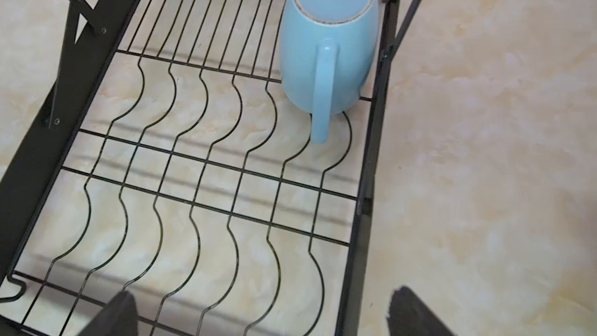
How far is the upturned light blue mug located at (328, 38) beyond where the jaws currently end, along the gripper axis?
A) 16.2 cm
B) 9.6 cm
A)
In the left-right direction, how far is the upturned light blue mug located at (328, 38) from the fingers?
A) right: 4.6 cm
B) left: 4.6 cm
A)
